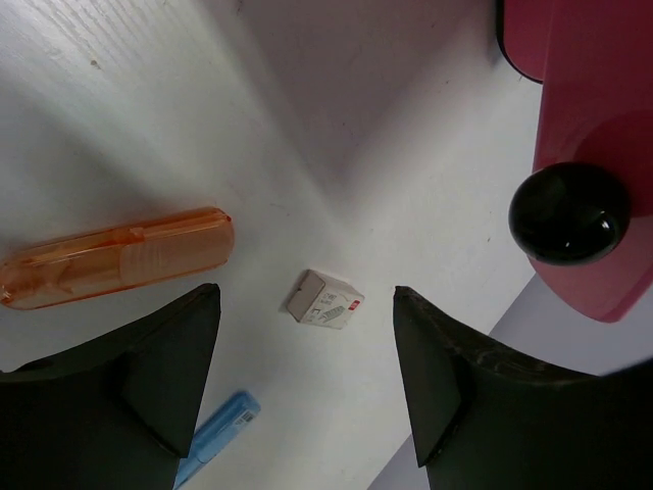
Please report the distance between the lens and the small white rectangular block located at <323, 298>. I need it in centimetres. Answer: 24.6 centimetres
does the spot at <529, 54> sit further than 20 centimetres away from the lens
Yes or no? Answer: Yes
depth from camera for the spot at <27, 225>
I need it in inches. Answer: 5.0 inches
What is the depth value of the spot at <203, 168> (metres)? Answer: 0.161 metres
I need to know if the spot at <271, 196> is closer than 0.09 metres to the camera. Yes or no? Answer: No
